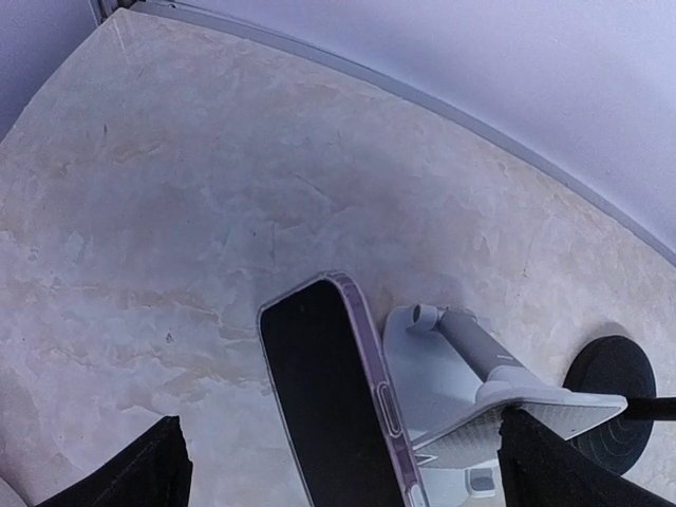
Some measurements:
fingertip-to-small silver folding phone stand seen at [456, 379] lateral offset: right by 6.8 centimeters
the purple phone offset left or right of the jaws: left by 0.2 centimeters
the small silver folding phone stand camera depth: 20.3 centimeters
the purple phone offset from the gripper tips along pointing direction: 3.7 centimeters
